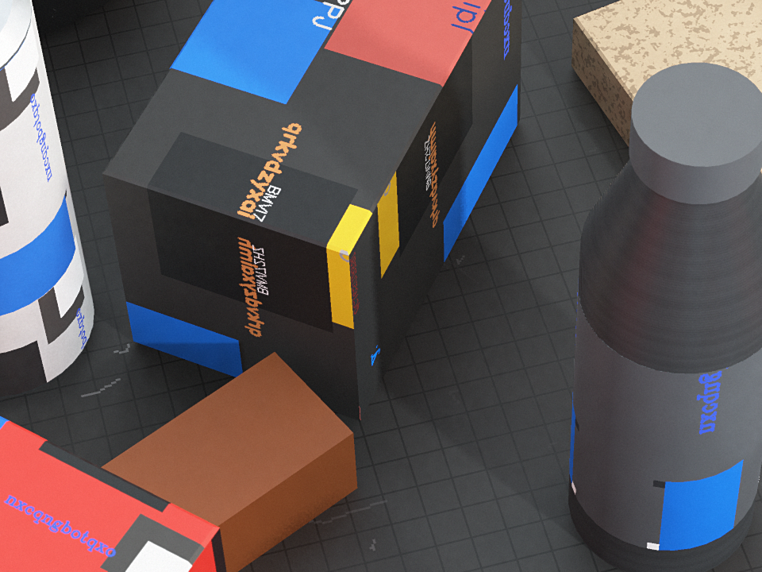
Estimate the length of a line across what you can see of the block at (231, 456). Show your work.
Actual span ≈ 4.3 cm
Endpoints: (195, 404), (287, 536)
Span in pixels = sqrt((287 - 195)^2 + (536 - 404)^2) = 161 px
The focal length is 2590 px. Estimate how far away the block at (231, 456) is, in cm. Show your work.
Depth = focal length * actual span / span in pixels = 2590 * 4.3 / 161 = 69.2 cm
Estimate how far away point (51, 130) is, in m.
0.659
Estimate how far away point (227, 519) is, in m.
0.662
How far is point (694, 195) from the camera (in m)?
0.565
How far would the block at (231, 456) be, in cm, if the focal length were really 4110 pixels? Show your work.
Depth = focal length * actual span / span in pixels = 4110 * 4.3 / 161 = 109.8 cm
